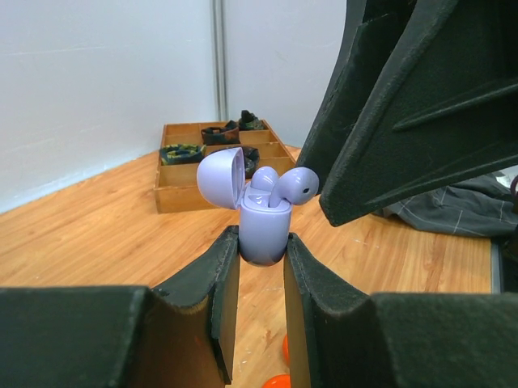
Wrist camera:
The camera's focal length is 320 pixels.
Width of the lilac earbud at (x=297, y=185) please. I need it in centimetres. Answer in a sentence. The real-world width of the lilac earbud at (x=297, y=185) is close to 1.9cm.
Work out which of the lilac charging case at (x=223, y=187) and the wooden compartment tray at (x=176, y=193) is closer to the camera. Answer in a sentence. Out of the lilac charging case at (x=223, y=187) and the wooden compartment tray at (x=176, y=193), closest to the camera is the lilac charging case.
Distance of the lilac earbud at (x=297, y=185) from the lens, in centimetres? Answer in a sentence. Along the camera's viewing axis, the lilac earbud at (x=297, y=185) is 12.1cm out.
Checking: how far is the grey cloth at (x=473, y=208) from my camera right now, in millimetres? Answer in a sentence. The grey cloth at (x=473, y=208) is at a depth of 509mm.
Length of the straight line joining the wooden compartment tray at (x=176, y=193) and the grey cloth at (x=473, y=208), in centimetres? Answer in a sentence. In the real scene, the wooden compartment tray at (x=176, y=193) and the grey cloth at (x=473, y=208) are separated by 48.6cm, point to point.
